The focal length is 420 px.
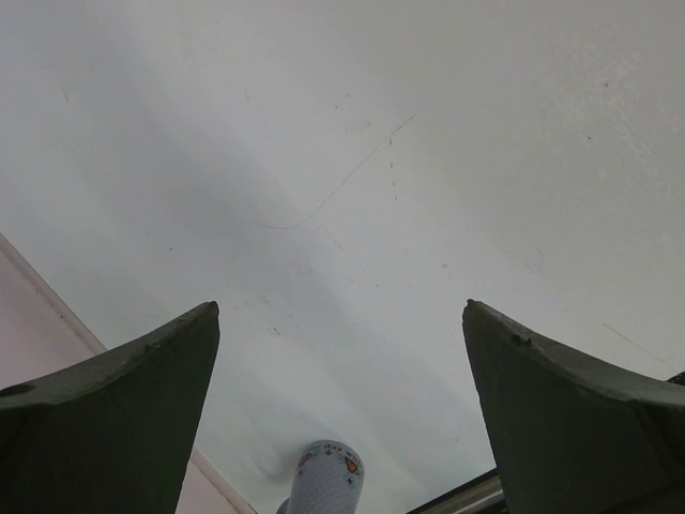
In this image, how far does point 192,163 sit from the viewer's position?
37.4 cm

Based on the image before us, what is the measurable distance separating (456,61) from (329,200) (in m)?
0.148

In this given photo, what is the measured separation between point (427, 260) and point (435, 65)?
0.511 ft

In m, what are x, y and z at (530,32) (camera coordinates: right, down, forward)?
(0.135, -0.167, 0.304)

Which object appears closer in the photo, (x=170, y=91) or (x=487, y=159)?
(x=487, y=159)

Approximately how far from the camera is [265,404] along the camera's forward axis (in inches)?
16.83

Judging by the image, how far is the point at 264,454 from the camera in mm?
444

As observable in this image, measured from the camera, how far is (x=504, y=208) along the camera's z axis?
0.340 m

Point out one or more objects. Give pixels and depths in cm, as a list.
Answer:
- grey dotted mug [326, 475]: 38.7 cm

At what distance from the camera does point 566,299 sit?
1.151 feet

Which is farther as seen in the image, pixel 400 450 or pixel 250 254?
pixel 400 450

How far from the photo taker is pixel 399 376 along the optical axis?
395 millimetres

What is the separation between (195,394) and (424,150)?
0.272m

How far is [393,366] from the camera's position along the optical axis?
0.393 m

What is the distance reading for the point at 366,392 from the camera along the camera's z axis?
1.328 feet

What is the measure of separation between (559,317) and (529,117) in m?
0.168

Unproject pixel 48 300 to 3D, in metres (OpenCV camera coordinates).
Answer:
(-0.334, 0.045, 0.464)

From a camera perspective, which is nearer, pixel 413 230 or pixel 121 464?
pixel 121 464
